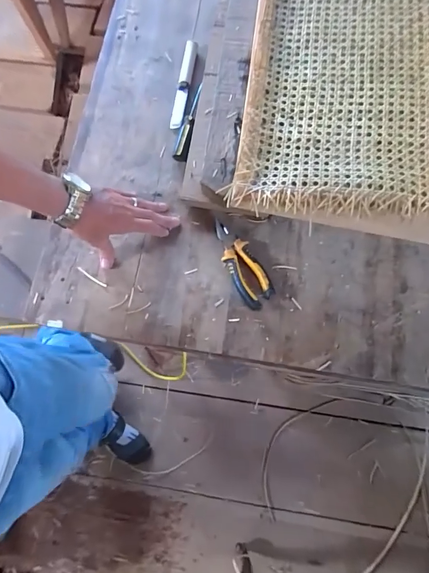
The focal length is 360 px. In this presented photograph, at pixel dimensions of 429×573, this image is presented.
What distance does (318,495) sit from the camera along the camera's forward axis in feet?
3.862

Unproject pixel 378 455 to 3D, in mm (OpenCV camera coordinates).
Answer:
(530, 546, 1160)

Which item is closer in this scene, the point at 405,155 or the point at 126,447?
the point at 405,155

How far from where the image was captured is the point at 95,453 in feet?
4.060

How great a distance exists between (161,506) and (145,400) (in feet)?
1.143

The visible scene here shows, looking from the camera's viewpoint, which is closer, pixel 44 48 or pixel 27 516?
pixel 27 516

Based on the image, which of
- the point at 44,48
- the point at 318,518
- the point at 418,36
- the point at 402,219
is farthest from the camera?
the point at 44,48

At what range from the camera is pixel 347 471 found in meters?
1.177

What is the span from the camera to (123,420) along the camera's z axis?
4.097 feet

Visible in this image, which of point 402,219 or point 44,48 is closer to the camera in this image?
point 402,219

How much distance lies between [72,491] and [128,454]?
229mm

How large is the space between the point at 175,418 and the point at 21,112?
1.409m

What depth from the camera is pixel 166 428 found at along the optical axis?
125.9cm

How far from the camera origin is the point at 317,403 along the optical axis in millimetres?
1230

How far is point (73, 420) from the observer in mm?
650

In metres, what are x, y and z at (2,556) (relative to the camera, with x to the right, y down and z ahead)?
(-0.708, 0.901, 1.199)

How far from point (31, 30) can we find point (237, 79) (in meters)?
1.202

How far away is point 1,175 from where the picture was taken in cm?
40.2

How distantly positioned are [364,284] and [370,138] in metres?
0.222

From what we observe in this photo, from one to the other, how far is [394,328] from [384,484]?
0.849 metres

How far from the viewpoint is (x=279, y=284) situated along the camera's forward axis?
1.942 feet

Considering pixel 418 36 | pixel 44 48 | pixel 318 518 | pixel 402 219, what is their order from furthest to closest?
pixel 44 48
pixel 318 518
pixel 418 36
pixel 402 219

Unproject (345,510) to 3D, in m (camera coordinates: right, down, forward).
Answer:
(0.420, 0.719, 1.154)
